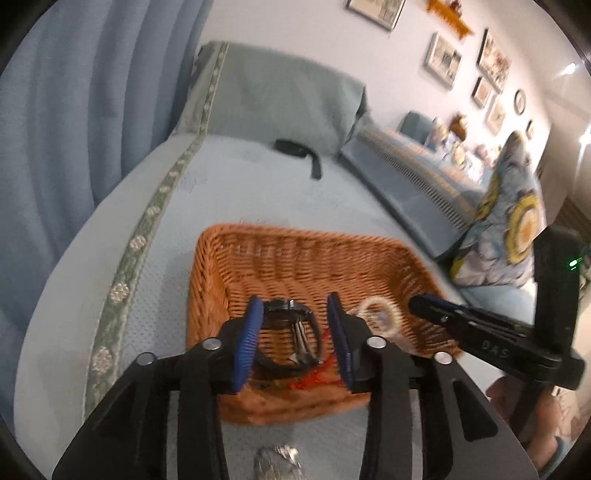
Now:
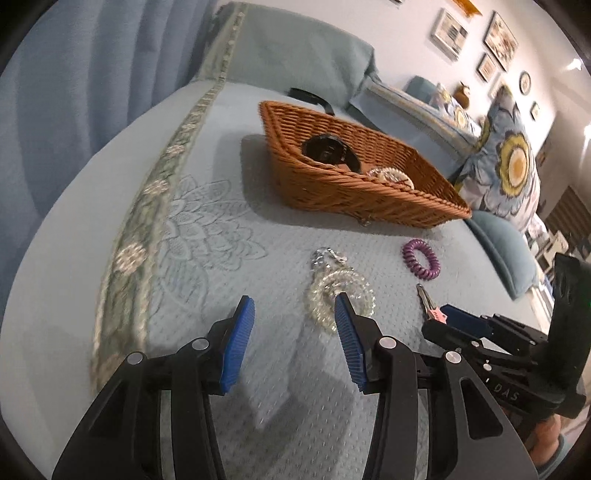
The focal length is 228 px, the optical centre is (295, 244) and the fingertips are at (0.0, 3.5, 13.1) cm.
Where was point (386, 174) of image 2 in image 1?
[368, 313]
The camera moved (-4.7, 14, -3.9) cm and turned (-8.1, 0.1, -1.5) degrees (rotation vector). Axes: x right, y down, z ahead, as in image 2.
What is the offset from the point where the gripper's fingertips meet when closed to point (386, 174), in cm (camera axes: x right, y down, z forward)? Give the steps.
Same point in image 1: (368, 313)
Lens distortion: too large to triangulate
Depth by eye ≈ 27.9 cm
Right of the camera ≈ 12.2 cm
Down from the camera ≈ -9.3 cm
Offset = (right, down, depth) − fingertips = (12.2, -9.3, 27.9) − (0.0, 3.5, 13.1) = (12.2, -12.8, 14.8) cm
Would closing now pinch that exact spot? no
